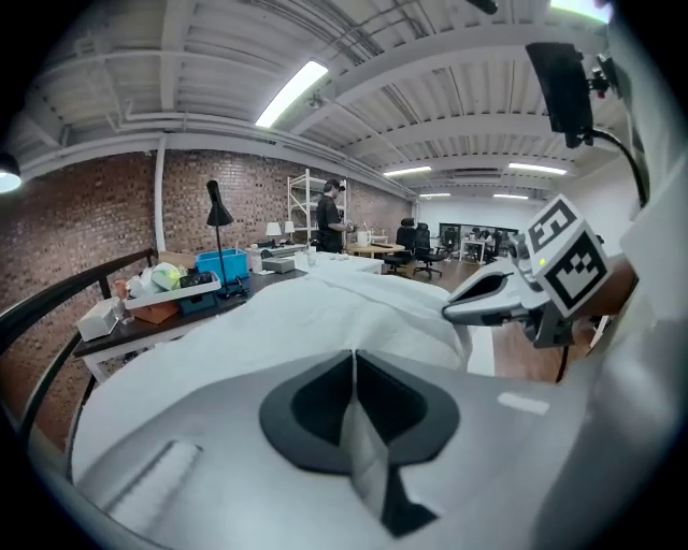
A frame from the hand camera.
Please determine whether the surface at column 262, row 132 is closer to the camera than the surface at column 300, row 160.
[1] Yes [2] No
1
The surface at column 196, row 270 is less than 1.7 meters from camera, true?
[1] Yes [2] No
1
Using depth, how far is the surface at column 262, row 132 from the surface at column 300, row 160?
[1] 0.66 meters [2] 1.00 meters [3] 0.28 meters [4] 0.43 meters
2
Camera distance of the surface at column 264, row 248?
[1] 1.02 meters [2] 2.15 meters
2
What's the length of the vector from the surface at column 327, row 213 to the surface at column 264, row 248?
[1] 0.50 meters [2] 1.05 meters
2
